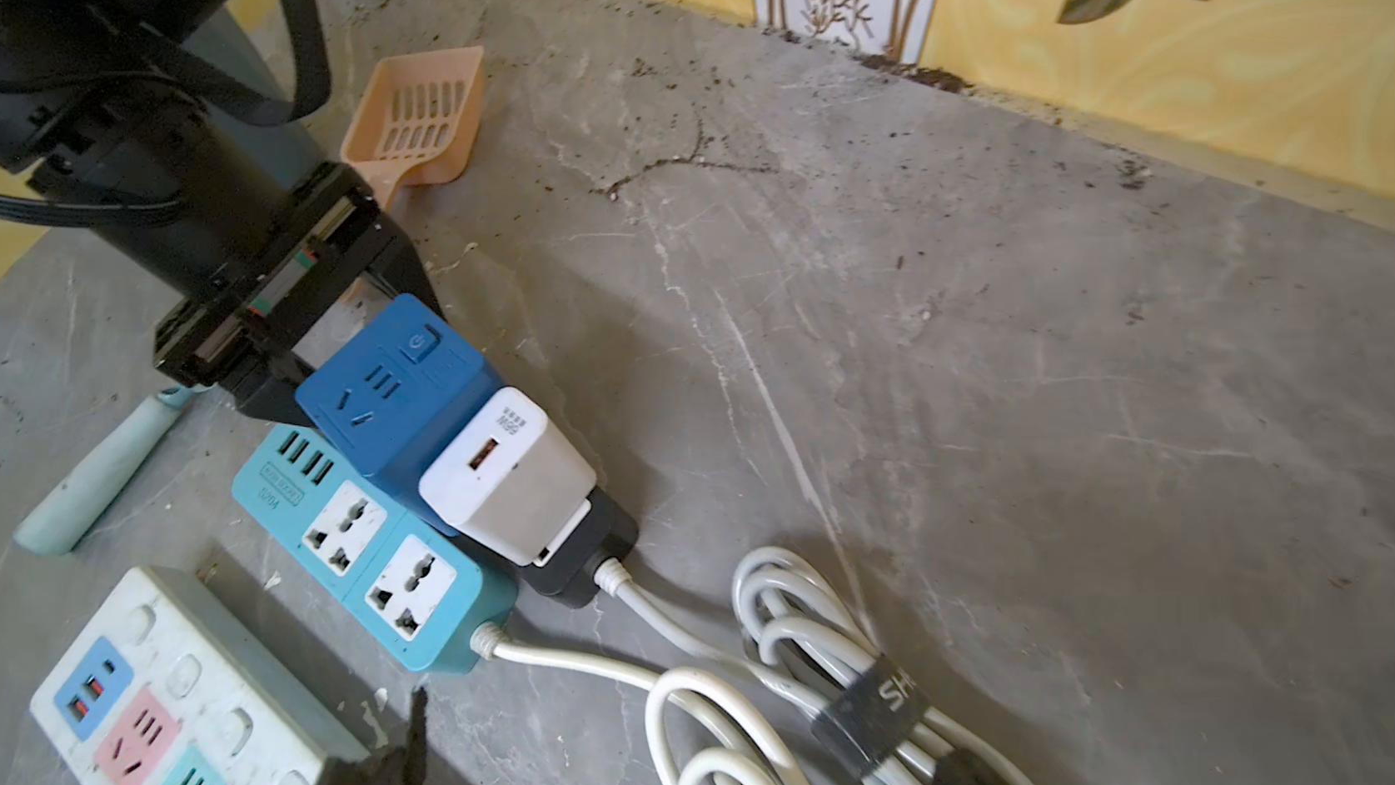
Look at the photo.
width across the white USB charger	5.8 cm
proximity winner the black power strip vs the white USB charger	the white USB charger
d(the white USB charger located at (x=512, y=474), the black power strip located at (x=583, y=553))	5.3 cm
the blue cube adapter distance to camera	20.3 cm
